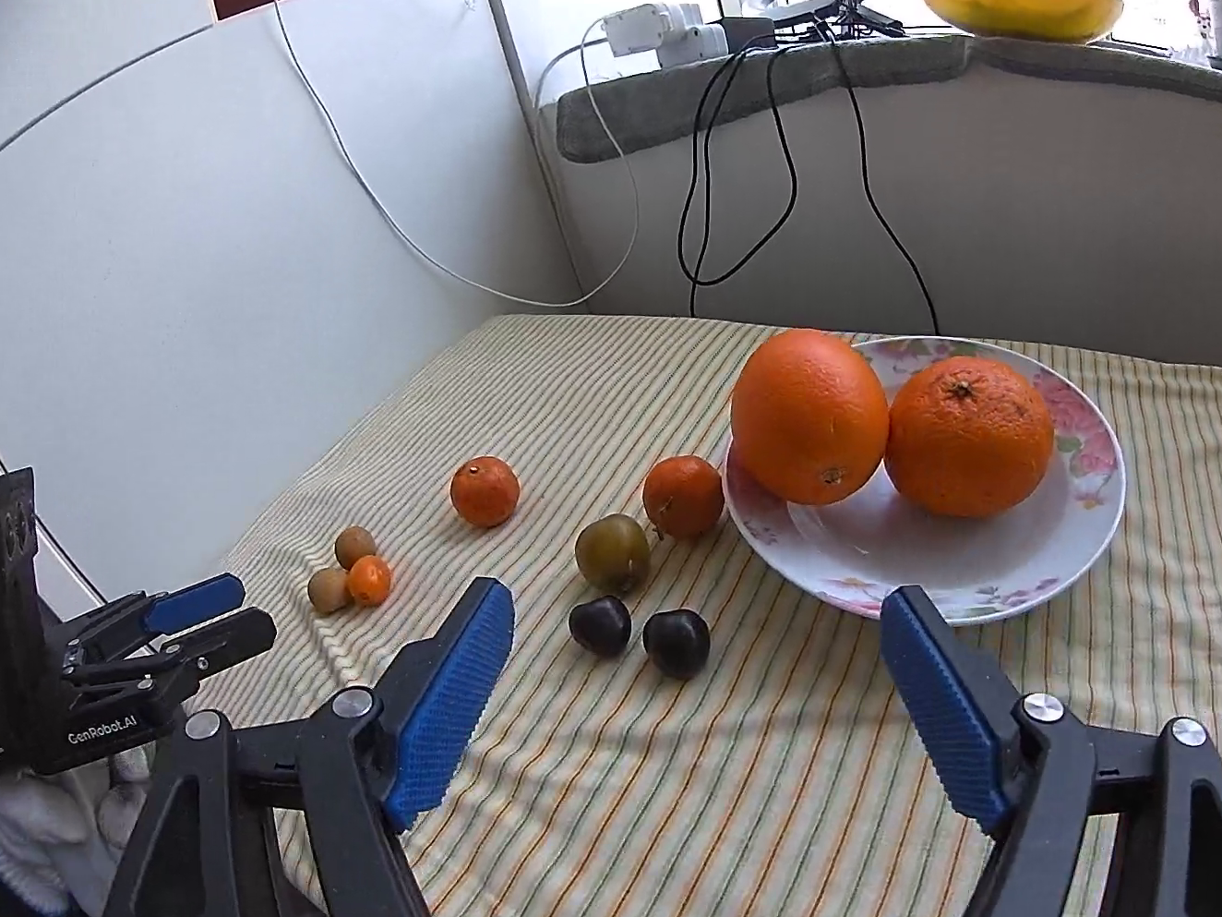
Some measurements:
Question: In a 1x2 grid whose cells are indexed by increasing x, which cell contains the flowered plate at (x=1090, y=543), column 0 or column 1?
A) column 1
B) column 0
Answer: A

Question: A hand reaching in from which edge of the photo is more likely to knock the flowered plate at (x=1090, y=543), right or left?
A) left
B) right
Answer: B

